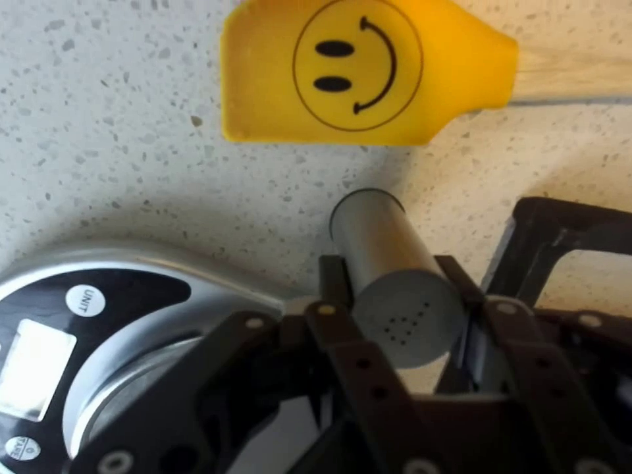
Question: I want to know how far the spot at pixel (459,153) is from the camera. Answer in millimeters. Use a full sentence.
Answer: Looking through the camera, the spot at pixel (459,153) is about 221 millimeters away.

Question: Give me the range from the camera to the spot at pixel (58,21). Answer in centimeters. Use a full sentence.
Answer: The camera sees the spot at pixel (58,21) at a depth of 17.0 centimeters.

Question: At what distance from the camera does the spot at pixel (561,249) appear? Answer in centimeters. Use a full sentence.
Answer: The distance between the lens and the spot at pixel (561,249) is 21.8 centimeters.

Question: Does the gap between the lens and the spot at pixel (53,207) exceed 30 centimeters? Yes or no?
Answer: No.

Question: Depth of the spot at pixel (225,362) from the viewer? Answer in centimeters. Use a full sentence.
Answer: In camera coordinates, the spot at pixel (225,362) has a depth of 11.2 centimeters.

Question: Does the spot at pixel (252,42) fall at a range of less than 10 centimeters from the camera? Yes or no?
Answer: No.

